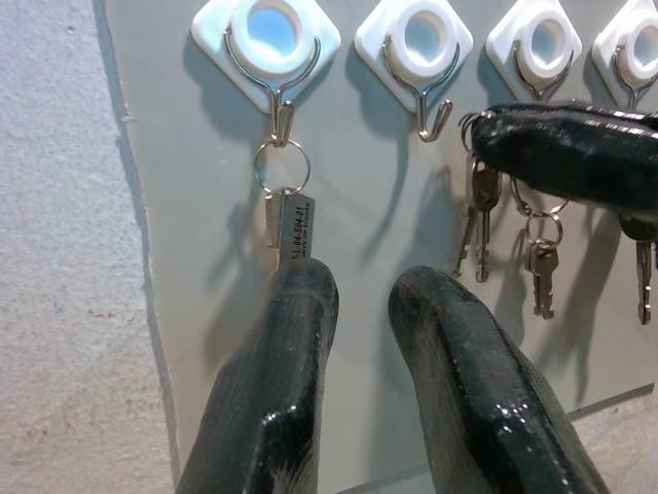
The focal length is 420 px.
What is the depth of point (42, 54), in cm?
13.3
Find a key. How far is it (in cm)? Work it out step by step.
Location: (542, 257)
Edges: (538, 314), (544, 239)
Apparent span = √((544 − 538)² + (314 − 239)²) = 75 px
Actual span ≈ 4.0 cm
Distance = focal length × actual span / apparent span = 420 × 4.0 / 75 = 22.4 cm
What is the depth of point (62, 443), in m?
0.16
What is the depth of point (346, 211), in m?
0.17
